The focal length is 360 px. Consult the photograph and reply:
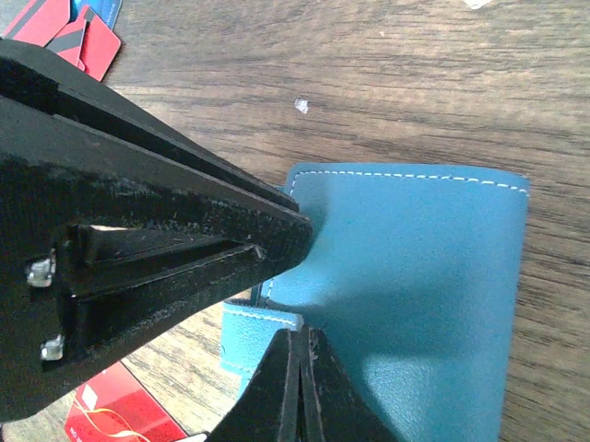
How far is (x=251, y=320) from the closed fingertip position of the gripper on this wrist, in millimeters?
18

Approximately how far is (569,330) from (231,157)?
122 millimetres

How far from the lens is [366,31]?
122mm

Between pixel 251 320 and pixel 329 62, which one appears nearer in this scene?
pixel 251 320

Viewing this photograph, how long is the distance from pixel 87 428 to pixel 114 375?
0.110 feet

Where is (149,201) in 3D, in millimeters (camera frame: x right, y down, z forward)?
(-26, -4, 65)

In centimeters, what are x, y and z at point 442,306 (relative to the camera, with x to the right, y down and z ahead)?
(3.5, 2.0, 8.4)

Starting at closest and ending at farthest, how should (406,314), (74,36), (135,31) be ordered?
(406,314) → (135,31) → (74,36)

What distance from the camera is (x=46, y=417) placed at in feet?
0.635

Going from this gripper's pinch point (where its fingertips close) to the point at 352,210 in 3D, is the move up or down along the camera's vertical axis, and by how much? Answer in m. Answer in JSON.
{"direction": "up", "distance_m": 0.037}

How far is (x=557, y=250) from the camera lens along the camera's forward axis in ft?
0.292

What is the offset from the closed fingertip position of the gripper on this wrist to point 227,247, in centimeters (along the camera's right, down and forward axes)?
(-2.0, -2.7, 0.8)

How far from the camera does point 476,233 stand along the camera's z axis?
82 mm

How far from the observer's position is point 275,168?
13.5 centimetres

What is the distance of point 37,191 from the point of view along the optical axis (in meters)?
0.052

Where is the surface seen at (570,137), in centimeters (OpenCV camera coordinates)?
(7.0, -2.1, 9.0)

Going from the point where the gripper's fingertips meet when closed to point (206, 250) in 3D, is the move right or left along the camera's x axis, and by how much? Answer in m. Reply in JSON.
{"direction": "left", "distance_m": 0.026}

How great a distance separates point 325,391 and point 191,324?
0.098 meters

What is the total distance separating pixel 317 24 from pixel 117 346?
0.408 ft

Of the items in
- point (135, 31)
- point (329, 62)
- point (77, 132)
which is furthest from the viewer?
point (135, 31)

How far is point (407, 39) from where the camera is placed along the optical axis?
114 millimetres

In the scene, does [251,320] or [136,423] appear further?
[136,423]

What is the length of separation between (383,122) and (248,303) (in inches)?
2.86

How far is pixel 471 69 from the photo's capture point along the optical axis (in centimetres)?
10.4

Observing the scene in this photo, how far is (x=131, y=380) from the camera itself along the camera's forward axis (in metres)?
0.162

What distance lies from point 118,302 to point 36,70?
0.054m

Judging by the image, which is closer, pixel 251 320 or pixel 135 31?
pixel 251 320
